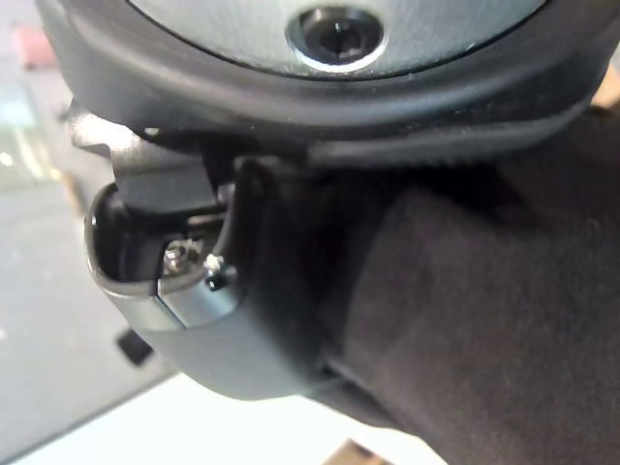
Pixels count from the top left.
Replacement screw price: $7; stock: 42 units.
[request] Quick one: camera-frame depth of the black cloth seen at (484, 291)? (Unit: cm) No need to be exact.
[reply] Depth: 7 cm.
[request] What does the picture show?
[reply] A close-up of black and metallic gripper hardware beside dark fabric, with a blurry, bright background.
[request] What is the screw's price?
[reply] $7
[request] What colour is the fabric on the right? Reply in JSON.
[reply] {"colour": "dark brown-black"}
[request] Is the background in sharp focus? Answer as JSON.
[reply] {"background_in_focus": false}
